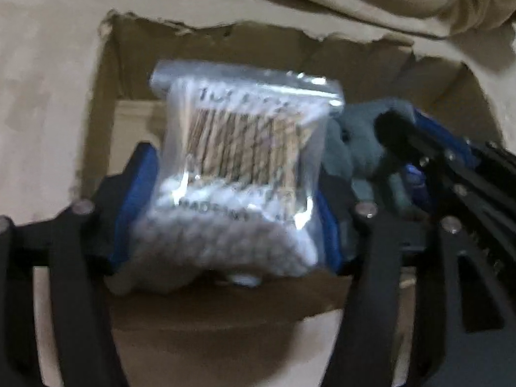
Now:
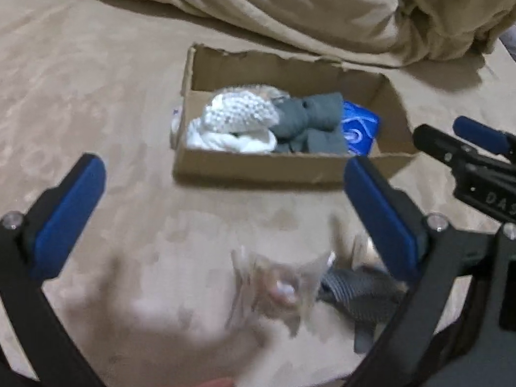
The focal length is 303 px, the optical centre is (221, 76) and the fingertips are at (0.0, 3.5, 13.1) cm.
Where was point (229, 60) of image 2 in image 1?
[194, 41]
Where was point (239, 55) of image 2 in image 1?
[214, 32]
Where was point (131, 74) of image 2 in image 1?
[32, 66]
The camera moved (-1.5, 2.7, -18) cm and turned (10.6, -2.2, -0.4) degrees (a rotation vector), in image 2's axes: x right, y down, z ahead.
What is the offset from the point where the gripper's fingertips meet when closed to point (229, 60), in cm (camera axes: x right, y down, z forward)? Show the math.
In image 1: (194, 41)
Lens distortion: small
Corrected for the turn = (194, 41) rotated by (-10.6, 2.2, 0.4) degrees = (206, 97)
Parallax in y = 97 − 60 = 37 px
Pixels from centre = 97 − 76 = 21 px
Depth = (focal length × move down − pixels from centre × move ahead) / parallax = (303 × 2.7 − 21 × (-18)) / 37 = (818.1 − (-378)) / 37 = 1196.1 / 37 = 32.3 cm
Right of the camera = (x − centre x) × depth / focal length = (229 − 221) × 32.3 / 303 = 0.9 cm
Down from the camera = (y − centre y) × depth / focal length = (60 − 76) × 32.3 / 303 = -1.7 cm
From the fingertips = (right, down, depth) − fingertips = (0.9, -1.7, 32.3) − (0.0, 3.5, 13.1) = (0.9, -5.2, 19.2) cm
Between the fingers? no
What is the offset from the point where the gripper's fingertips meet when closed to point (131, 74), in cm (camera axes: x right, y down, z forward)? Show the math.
In image 1: (32, 66)
Lens distortion: too large to triangulate
Depth by eye ≈ 35.5 cm
Right of the camera ≈ -10.9 cm
Down from the camera ≈ -0.1 cm
From the fingertips = (right, down, depth) − fingertips = (-10.9, -0.1, 35.5) − (0.0, 3.5, 13.1) = (-10.9, -3.6, 22.4) cm
Between the fingers? no
